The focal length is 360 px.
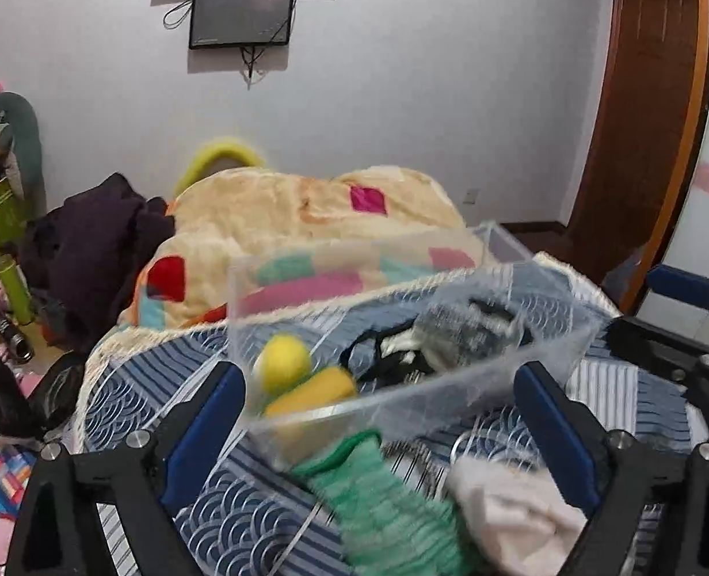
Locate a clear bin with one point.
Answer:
[437, 385]

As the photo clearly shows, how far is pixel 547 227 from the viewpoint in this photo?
220.7cm

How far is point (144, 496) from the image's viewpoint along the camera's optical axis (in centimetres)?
5.3

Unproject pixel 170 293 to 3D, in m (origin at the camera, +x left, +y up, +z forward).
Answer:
(0.317, -0.013, 0.552)

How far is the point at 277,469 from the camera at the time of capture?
21.7 cm

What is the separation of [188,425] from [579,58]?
2.496m

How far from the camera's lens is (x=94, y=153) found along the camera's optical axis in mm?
1134

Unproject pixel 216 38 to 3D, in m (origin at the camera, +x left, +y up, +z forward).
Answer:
(0.539, 0.920, 1.010)

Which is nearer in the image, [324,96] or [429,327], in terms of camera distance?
[429,327]

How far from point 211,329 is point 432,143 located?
5.212 feet

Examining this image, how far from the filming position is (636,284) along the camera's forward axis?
111.0 centimetres

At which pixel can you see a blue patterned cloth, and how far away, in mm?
[241,506], 194 mm

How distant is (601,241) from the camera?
1880 mm

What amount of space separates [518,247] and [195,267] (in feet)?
1.691

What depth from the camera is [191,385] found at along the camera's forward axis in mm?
269

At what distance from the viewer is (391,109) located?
146.5 cm

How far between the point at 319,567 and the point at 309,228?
60.1 cm

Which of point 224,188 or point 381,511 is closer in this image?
point 381,511
